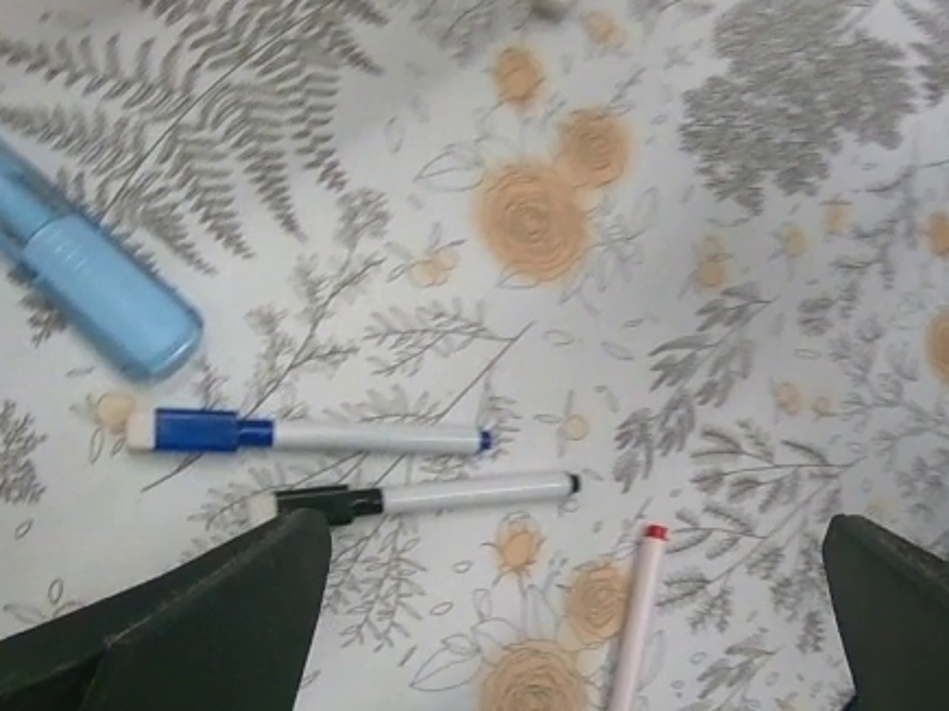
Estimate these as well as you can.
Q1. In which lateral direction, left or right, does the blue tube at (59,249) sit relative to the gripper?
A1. left

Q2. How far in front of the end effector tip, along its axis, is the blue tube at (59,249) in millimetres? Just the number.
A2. 107

